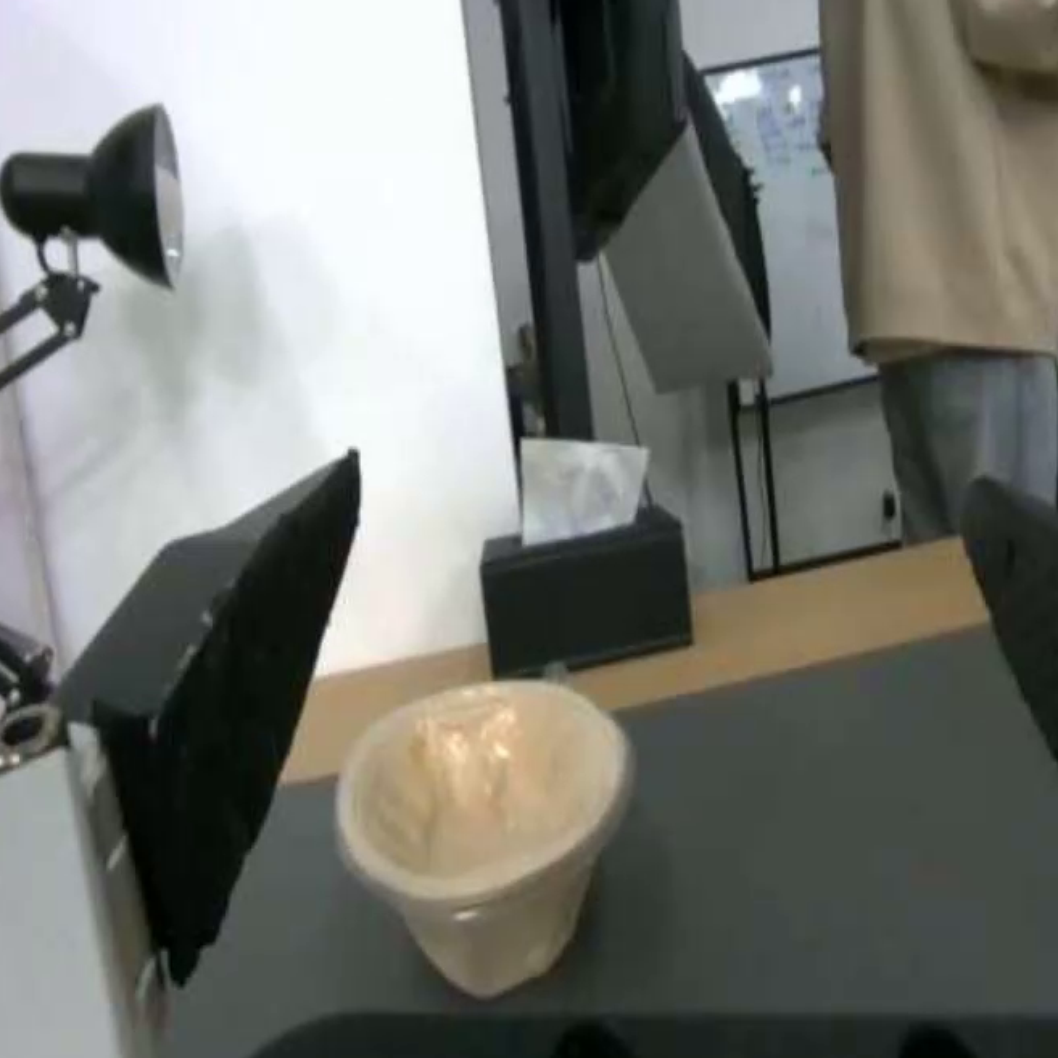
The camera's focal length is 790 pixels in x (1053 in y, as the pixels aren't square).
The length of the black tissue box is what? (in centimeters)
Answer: 19.5 centimetres.
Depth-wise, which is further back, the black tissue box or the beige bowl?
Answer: The black tissue box.
